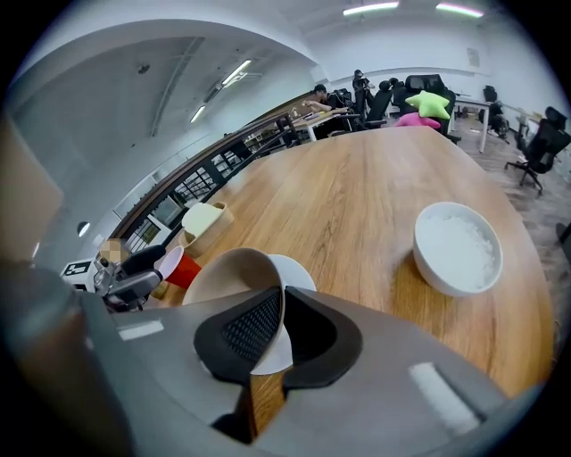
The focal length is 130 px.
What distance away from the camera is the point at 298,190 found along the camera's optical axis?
333 millimetres

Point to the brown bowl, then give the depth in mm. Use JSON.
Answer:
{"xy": [230, 273], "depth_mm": 129}

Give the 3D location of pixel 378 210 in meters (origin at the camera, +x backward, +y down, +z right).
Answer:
(-0.190, -0.022, 0.150)

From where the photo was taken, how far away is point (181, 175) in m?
0.61

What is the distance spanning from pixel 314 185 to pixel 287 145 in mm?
1713

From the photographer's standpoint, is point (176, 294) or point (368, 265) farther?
point (176, 294)

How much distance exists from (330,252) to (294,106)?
19.496 ft

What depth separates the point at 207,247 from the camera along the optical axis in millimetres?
321

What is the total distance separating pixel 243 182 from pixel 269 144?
0.86 meters

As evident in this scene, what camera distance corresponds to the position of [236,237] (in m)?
0.30

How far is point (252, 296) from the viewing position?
88mm

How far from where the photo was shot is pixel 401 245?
0.457 feet

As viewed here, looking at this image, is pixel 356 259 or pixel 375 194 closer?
pixel 356 259

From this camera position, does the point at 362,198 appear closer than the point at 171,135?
Yes

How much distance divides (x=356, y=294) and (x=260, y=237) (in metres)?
0.19

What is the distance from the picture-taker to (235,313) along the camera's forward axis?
0.237 feet

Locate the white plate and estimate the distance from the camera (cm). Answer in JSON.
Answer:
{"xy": [301, 268], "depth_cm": 17.1}

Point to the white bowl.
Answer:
[457, 245]

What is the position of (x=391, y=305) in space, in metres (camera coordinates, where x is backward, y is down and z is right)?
(-0.104, 0.083, 0.108)

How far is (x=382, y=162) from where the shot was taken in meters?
0.27
